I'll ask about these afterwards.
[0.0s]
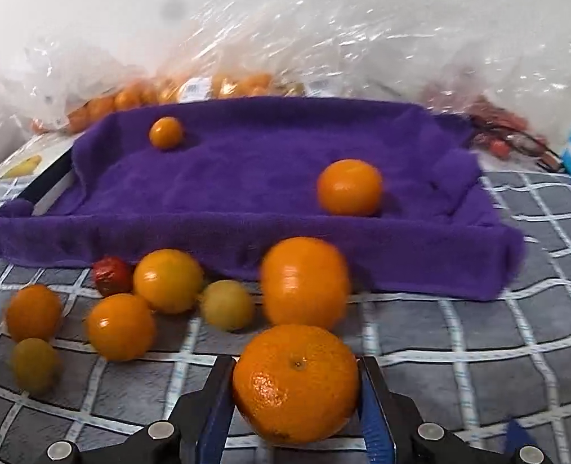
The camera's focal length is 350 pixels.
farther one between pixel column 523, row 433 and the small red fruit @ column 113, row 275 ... The small red fruit @ column 113, row 275
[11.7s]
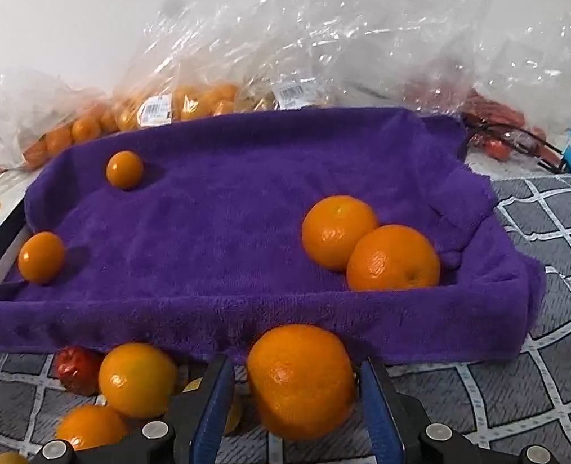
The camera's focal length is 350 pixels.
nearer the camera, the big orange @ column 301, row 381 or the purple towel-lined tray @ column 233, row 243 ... The big orange
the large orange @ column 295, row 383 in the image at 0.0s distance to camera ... 9.2 centimetres
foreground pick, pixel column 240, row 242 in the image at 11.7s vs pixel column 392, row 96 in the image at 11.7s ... Pixel column 240, row 242 in the image at 11.7s
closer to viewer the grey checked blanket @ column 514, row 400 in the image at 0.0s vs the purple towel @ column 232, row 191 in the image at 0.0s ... The grey checked blanket
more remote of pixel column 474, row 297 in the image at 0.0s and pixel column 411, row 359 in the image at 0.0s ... Pixel column 474, row 297 in the image at 0.0s
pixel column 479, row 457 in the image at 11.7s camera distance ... 5.7 centimetres
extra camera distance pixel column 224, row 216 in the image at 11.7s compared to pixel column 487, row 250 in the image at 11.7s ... 7.7 centimetres
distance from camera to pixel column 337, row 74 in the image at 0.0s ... 34.7 centimetres
